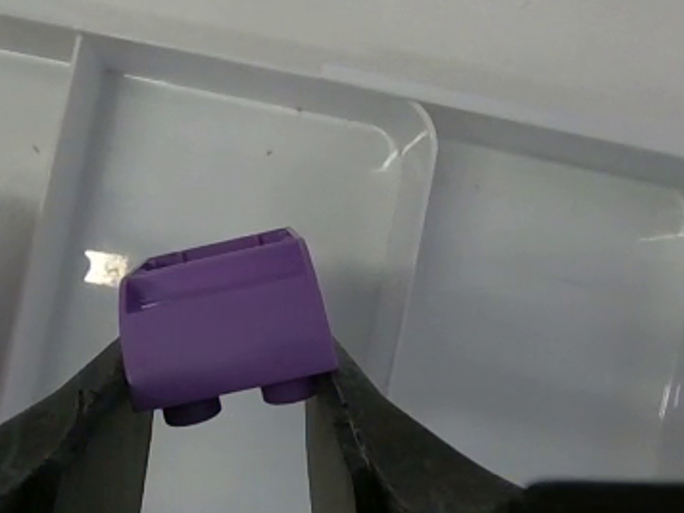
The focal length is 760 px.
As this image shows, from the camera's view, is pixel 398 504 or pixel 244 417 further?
pixel 244 417

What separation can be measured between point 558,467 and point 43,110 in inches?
7.80

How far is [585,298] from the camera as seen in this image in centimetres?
25.0

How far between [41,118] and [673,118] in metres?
0.204

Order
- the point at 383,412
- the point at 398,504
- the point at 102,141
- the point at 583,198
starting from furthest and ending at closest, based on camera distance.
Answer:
1. the point at 583,198
2. the point at 102,141
3. the point at 383,412
4. the point at 398,504

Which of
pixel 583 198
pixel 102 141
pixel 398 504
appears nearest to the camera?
pixel 398 504

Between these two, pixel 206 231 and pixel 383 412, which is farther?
pixel 206 231

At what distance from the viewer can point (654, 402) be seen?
25.1cm

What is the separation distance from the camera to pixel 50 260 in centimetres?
21.3

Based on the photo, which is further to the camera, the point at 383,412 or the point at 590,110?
the point at 590,110

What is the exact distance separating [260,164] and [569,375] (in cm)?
11.9

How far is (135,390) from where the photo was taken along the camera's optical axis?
0.371ft

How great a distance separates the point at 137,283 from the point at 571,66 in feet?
0.604

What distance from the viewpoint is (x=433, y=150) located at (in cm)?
20.8

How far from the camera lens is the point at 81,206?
0.739 feet

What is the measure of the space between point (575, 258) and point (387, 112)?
79 mm

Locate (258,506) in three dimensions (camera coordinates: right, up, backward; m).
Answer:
(-0.026, -0.077, -0.233)

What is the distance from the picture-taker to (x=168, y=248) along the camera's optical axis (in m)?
0.232

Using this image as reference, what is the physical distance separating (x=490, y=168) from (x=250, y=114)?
0.257 ft

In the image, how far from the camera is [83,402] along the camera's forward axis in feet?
0.330

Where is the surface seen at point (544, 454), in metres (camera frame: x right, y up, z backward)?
(0.063, -0.062, -0.246)

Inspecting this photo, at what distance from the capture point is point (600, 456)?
0.814ft

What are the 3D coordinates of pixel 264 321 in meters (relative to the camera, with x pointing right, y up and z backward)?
(-0.012, -0.010, -0.117)
